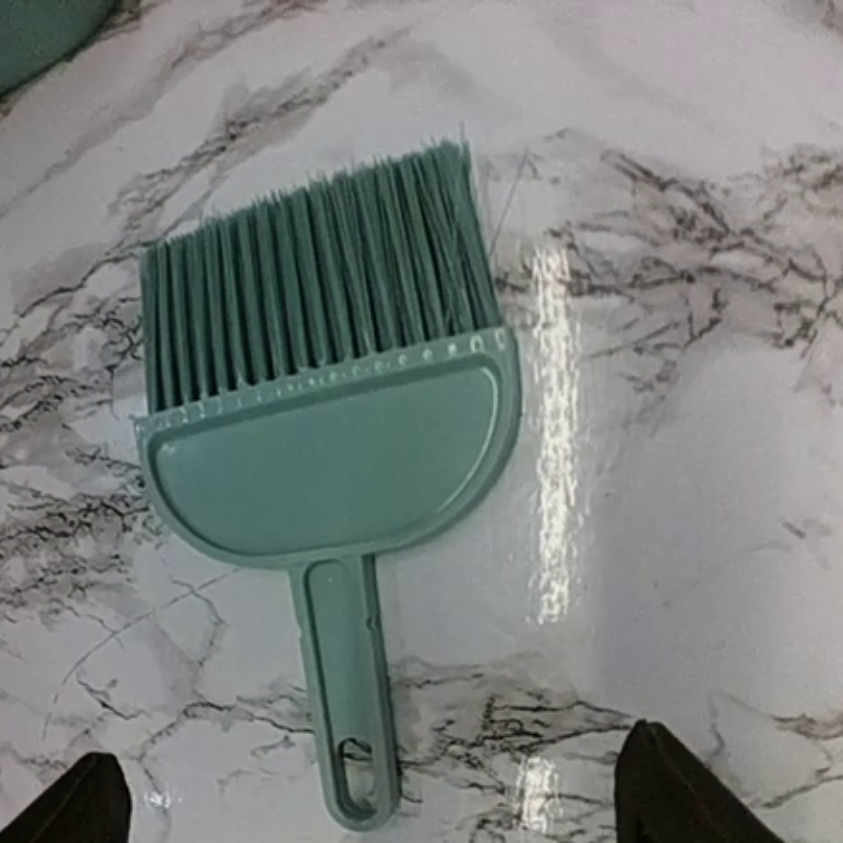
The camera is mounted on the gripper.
Need the left-right offset of the green hand brush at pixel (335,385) wrt the fingertips.
Answer:
3mm left
how much further forward from fingertips to the green hand brush
Answer:
~114mm
